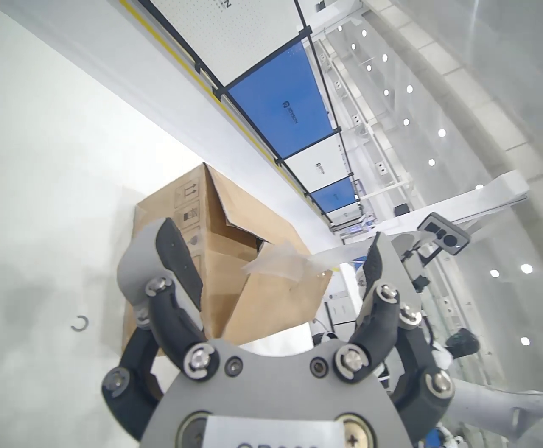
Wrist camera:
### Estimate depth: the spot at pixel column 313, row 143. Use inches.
Approximately 130.1in

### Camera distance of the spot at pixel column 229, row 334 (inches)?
Approximately 8.4in

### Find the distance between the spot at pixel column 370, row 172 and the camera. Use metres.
Approximately 5.882m

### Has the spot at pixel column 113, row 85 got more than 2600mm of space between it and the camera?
No

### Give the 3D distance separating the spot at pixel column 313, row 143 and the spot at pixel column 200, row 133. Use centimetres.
Approximately 205.5cm

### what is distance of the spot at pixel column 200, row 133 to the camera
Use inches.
Approximately 70.2in

